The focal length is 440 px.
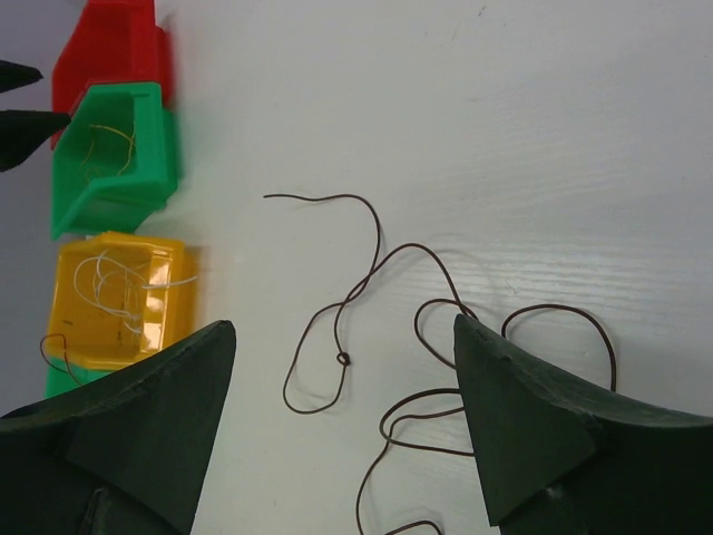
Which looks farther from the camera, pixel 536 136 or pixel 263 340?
pixel 263 340

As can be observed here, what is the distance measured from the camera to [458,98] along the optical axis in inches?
9.76

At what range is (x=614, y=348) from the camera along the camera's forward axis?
0.184 m

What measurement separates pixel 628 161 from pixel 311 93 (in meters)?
0.233

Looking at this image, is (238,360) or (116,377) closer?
(116,377)

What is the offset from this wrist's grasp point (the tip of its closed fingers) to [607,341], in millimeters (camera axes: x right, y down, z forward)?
(111, 11, 36)

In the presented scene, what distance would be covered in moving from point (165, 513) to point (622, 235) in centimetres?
19.2

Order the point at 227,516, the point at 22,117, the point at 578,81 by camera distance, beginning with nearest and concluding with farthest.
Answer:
the point at 578,81 < the point at 227,516 < the point at 22,117

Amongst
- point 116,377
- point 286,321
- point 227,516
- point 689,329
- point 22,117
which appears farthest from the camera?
point 22,117

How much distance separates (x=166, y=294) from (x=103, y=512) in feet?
1.130

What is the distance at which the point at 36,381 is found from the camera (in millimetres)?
649

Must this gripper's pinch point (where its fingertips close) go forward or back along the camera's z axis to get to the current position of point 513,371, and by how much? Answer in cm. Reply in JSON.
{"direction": "back", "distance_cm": 5.5}

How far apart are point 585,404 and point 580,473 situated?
0.047 ft

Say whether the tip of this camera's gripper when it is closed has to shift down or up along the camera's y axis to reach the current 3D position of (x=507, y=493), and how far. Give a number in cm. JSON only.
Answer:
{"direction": "down", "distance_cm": 3.0}

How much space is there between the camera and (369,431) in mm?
269

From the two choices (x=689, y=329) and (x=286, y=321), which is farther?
(x=286, y=321)

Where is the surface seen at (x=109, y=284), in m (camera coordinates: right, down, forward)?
(-0.283, 0.016, 0.497)

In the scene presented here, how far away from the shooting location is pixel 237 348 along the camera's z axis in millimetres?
374

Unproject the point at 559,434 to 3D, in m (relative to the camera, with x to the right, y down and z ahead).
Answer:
(0.033, 0.027, 0.071)

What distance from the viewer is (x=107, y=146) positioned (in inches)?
20.58

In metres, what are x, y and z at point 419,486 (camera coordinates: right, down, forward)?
(0.034, 0.119, 0.242)

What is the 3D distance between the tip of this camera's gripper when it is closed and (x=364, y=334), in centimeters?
13.2

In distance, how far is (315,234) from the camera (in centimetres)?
31.9

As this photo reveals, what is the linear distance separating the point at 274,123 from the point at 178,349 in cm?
29.7

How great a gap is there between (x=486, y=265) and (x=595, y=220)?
5.5cm

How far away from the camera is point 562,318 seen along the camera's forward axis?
200 millimetres

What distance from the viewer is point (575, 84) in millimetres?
205
